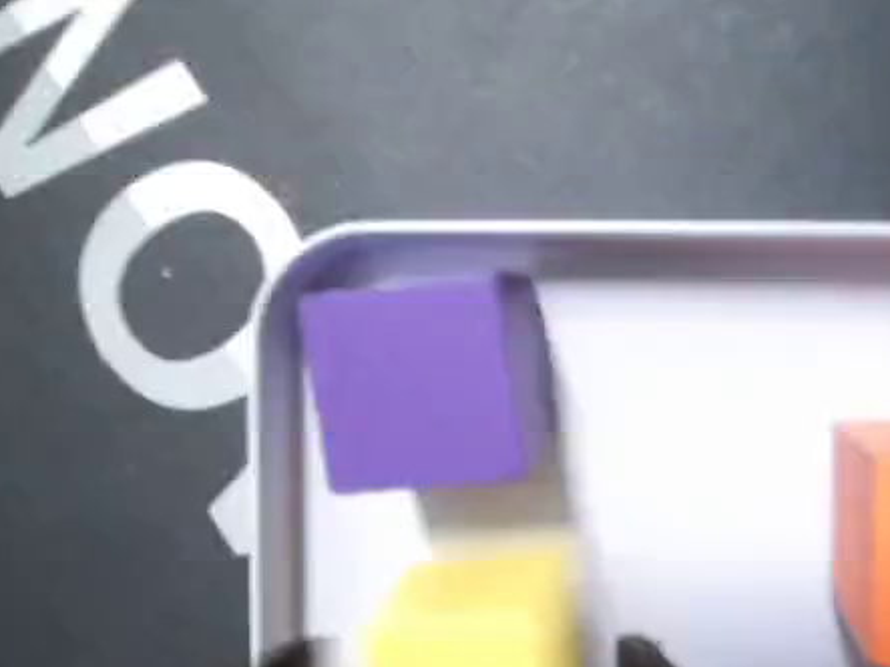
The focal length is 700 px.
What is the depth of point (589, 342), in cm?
12.7
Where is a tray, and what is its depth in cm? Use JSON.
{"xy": [692, 252], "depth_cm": 12.2}
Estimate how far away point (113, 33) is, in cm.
13.5
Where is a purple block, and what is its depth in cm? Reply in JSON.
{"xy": [418, 384], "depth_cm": 10.1}
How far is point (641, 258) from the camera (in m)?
0.124
